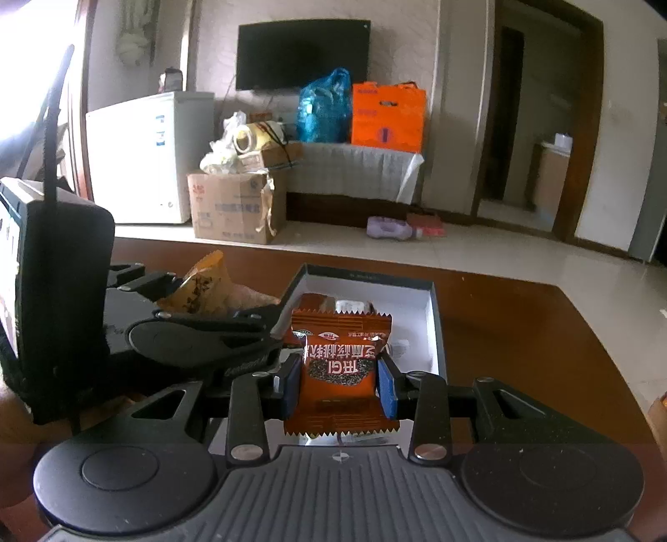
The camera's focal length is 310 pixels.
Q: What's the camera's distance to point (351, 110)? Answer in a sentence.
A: The distance between the camera and point (351, 110) comes out to 1.61 m.
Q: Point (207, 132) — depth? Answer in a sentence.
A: Point (207, 132) is at a depth of 1.84 m.
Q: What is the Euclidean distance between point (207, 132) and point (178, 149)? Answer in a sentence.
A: The vector from point (207, 132) to point (178, 149) has a length of 0.39 m.
